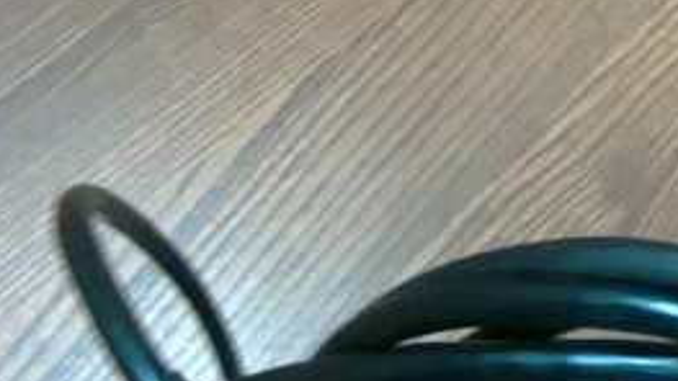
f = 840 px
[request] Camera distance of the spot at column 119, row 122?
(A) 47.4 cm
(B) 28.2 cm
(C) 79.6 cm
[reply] A
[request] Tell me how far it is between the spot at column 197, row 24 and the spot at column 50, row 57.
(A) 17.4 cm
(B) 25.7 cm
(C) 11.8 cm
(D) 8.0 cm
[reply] D
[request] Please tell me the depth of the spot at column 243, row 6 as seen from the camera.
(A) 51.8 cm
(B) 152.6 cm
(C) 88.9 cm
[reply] A
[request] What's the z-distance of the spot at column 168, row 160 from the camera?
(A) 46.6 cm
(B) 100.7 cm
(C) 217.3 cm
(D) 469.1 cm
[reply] A
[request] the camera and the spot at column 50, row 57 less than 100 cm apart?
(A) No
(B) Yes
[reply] B
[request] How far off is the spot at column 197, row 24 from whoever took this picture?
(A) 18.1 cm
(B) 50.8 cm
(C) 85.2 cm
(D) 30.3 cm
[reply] B
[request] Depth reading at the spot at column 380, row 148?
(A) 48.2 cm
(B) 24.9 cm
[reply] A
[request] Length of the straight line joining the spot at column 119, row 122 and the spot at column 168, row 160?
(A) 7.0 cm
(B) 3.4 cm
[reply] B
